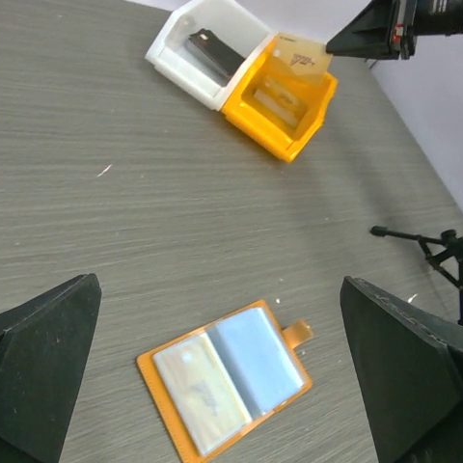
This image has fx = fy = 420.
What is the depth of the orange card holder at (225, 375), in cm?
38.6
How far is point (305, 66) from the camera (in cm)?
64.3
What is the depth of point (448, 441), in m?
0.08
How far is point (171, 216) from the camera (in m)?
0.46
